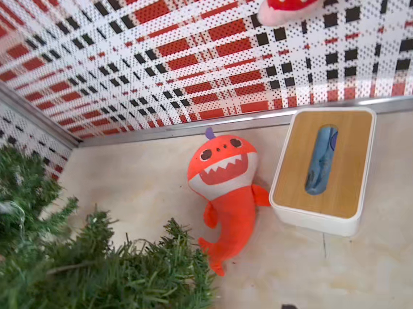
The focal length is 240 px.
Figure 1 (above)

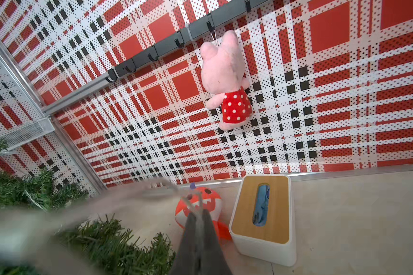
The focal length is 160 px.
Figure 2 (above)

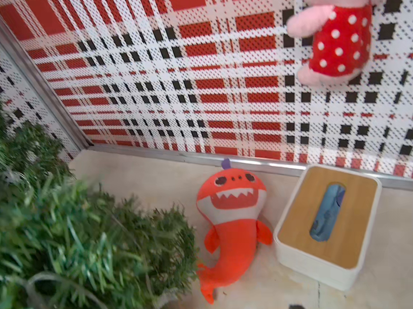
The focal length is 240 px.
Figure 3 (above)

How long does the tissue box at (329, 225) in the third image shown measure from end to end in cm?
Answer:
18.6 centimeters.
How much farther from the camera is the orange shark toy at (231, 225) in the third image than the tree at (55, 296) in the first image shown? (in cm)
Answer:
22.8 centimeters.
